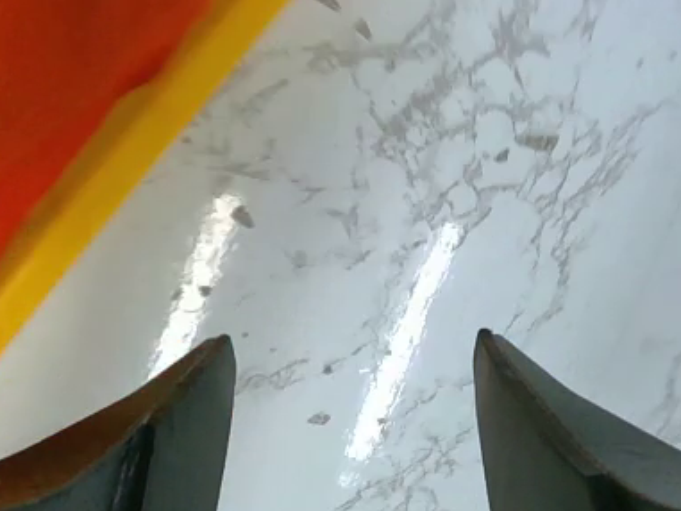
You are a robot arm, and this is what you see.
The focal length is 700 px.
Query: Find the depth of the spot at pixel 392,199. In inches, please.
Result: That's 12.2 inches.
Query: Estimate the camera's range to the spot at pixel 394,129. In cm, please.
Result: Close to 30.3 centimeters.
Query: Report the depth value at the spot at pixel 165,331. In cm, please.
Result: About 28.3 centimeters.
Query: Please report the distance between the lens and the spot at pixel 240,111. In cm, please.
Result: Depth: 27.3 centimeters.
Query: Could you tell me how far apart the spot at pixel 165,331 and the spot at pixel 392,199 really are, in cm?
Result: Roughly 11.2 centimeters.
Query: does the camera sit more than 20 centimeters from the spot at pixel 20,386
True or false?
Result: true
